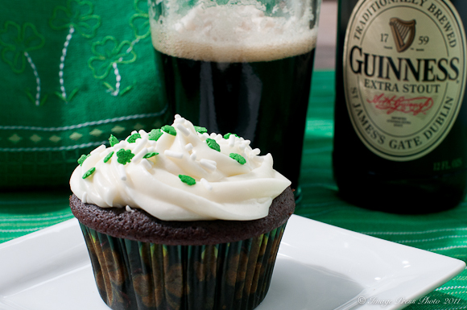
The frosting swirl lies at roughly 27.7cm from the camera.
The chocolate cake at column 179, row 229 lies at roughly 27.1cm from the camera.
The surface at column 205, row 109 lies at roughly 35.7cm from the camera.
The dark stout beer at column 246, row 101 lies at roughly 35.3cm from the camera.
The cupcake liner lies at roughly 28.1cm from the camera.
